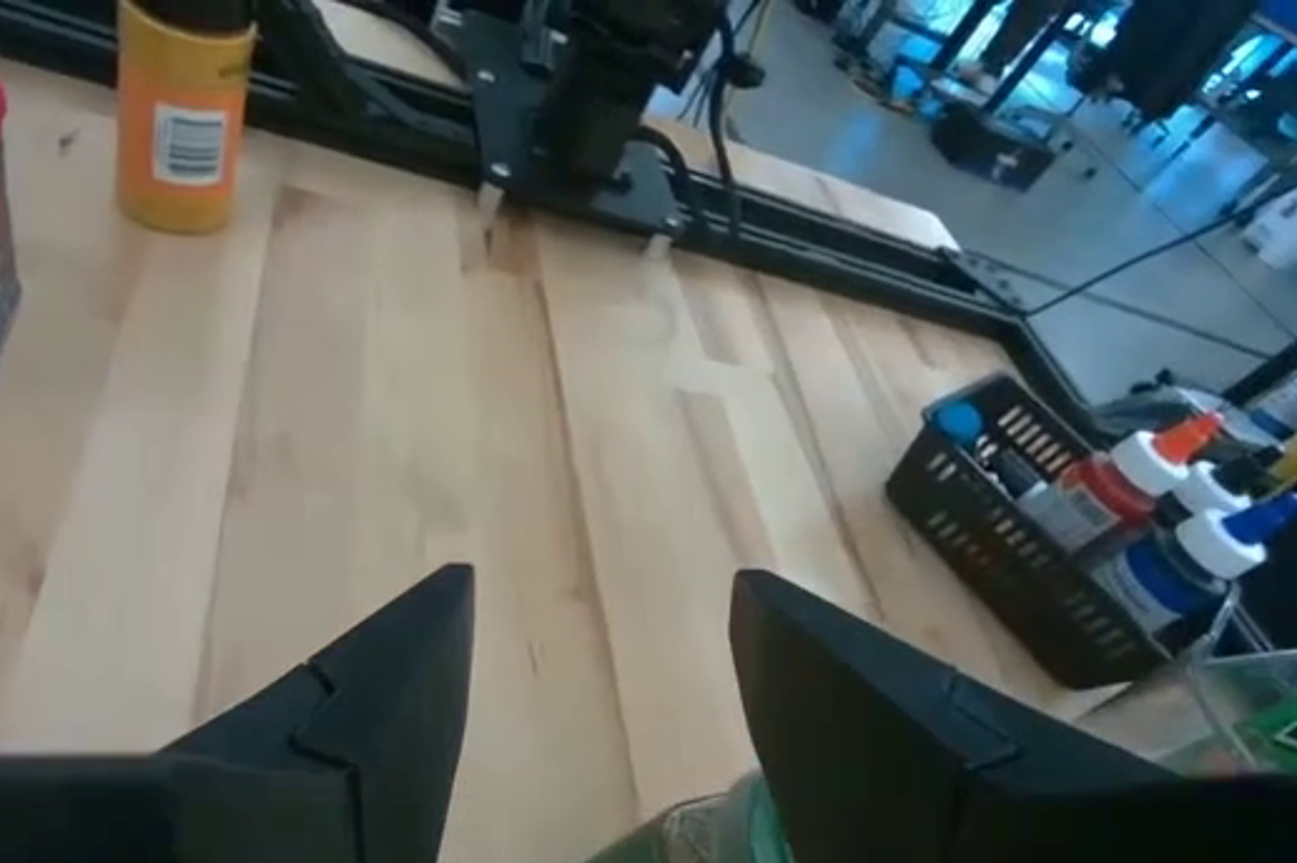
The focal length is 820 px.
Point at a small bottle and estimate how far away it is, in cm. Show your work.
Position in the image: (1105, 492)
Endpoints: (1114, 449), (1150, 518)
Size in pixels = √((1150 - 1114)² + (518 - 449)²) = 78 px
Actual size ≈ 3.4 cm
Depth = focal length · actual size / size in pixels = 820 · 3.4 / 78 = 35.7 cm
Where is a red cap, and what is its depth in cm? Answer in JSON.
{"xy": [1182, 440], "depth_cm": 35.1}
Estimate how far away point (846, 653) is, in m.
0.077
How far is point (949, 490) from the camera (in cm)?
39.0
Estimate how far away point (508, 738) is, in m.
0.259
